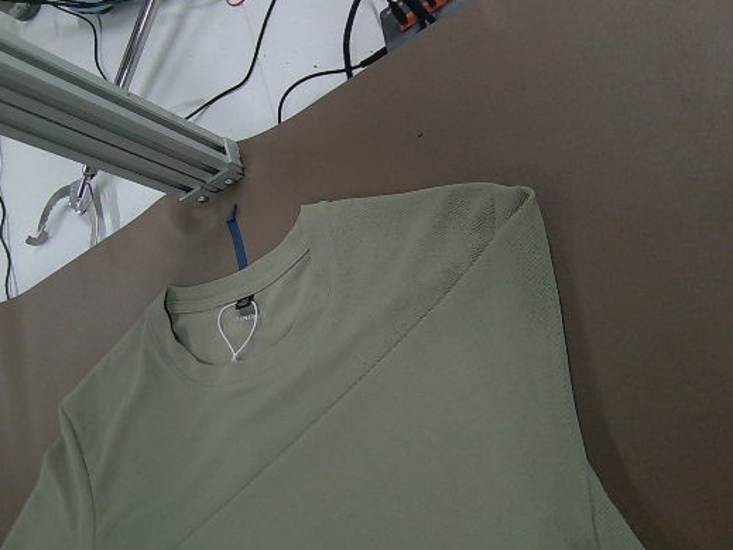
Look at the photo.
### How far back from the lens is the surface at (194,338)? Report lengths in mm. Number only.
571

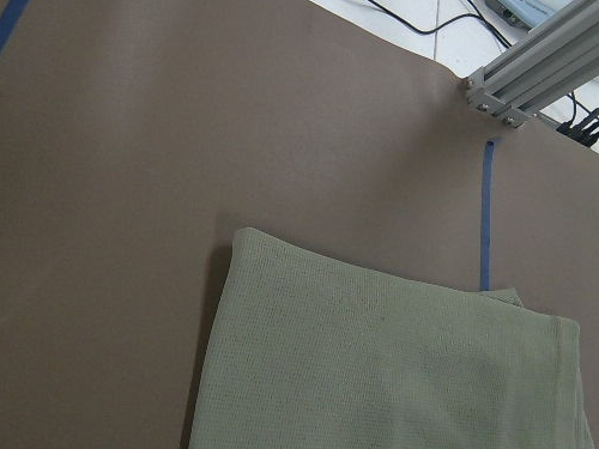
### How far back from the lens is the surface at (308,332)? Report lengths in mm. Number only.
375

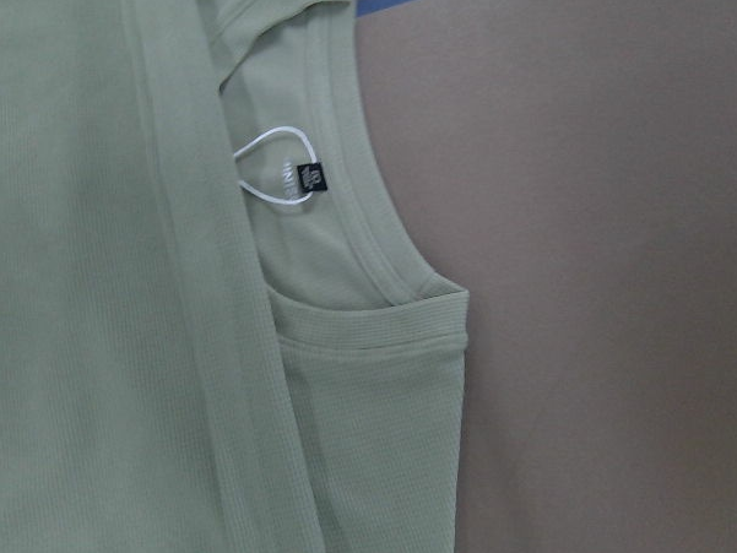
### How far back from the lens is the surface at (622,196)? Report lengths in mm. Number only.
270

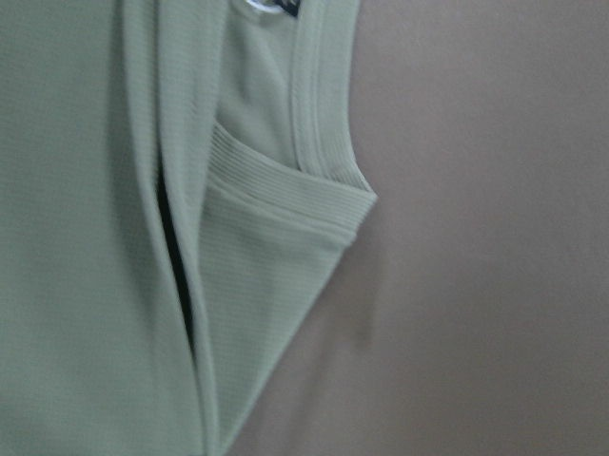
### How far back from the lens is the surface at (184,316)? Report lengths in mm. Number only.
182

